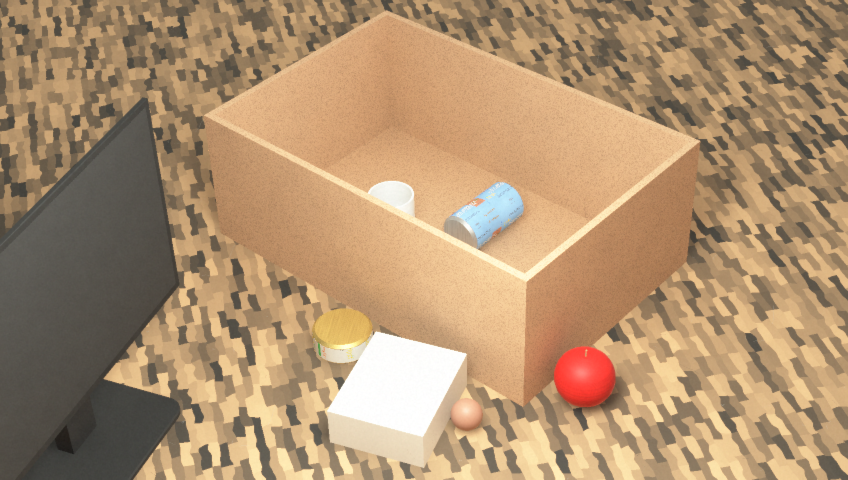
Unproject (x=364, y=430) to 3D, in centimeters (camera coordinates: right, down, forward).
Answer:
(-7.7, 24.5, 183.3)

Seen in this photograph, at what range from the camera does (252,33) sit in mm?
2717

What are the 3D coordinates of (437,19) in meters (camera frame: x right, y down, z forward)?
(0.026, -0.424, 2.742)

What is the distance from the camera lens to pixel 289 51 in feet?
8.731

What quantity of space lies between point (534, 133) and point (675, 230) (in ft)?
0.942

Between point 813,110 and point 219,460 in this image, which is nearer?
point 219,460

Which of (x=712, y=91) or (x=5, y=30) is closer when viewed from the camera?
(x=712, y=91)

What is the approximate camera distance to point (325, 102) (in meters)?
2.285

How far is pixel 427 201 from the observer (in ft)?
7.477

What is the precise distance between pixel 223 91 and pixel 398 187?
1.783ft

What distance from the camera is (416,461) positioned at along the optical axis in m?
1.831

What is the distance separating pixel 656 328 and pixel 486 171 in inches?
17.76

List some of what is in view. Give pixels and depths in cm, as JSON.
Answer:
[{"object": "ball", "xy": [466, 414], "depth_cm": 185.7}]

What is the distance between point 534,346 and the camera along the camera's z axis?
187.0 centimetres

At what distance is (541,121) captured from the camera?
219.5 centimetres

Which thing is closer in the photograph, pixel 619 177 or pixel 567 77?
pixel 619 177

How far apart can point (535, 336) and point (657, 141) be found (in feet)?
1.251

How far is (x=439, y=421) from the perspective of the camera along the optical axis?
1.857 m
